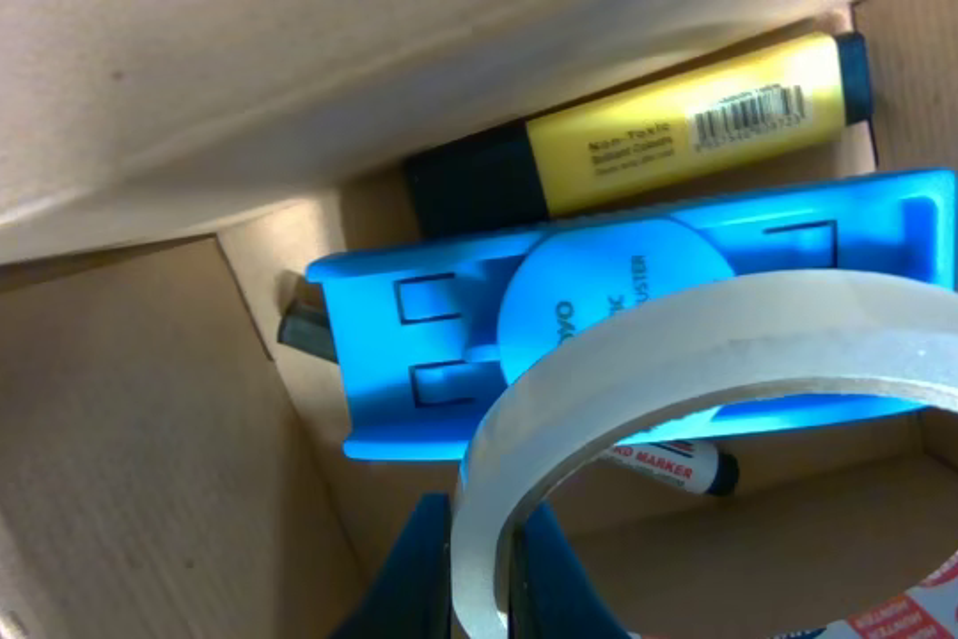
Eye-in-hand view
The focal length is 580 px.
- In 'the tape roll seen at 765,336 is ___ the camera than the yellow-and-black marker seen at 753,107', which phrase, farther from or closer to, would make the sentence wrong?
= farther from
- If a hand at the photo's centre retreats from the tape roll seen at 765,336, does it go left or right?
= left
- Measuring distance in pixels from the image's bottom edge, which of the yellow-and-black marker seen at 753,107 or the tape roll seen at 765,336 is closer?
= the tape roll
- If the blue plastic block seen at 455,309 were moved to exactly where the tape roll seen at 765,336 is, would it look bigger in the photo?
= yes
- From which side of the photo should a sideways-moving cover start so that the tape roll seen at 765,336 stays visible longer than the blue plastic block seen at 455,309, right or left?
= left
